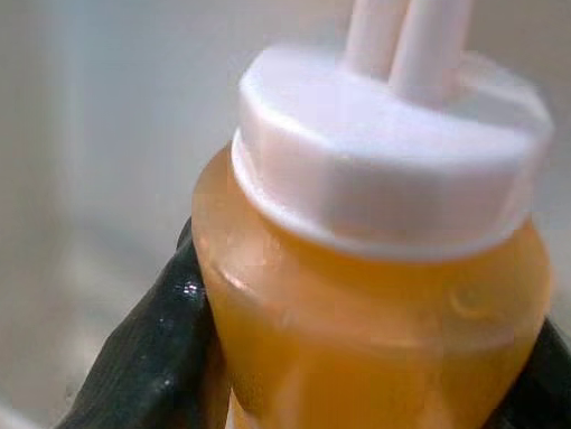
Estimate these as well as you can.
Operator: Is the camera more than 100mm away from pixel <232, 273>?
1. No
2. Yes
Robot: 1.
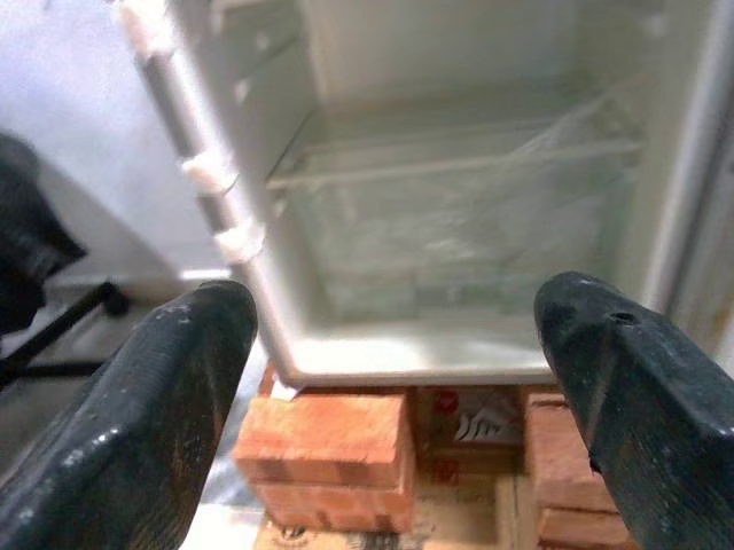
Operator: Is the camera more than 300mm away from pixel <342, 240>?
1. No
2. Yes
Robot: 2.
